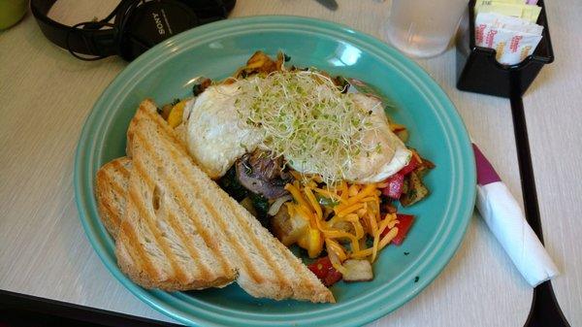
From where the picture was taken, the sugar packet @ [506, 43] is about 47.6 cm away.
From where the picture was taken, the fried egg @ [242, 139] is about 44.1 cm away.
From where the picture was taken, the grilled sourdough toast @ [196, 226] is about 41.3 cm away.
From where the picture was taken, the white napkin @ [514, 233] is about 41.6 cm away.
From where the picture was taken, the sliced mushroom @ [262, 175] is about 44.0 cm away.
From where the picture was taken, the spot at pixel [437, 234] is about 41.2 cm away.
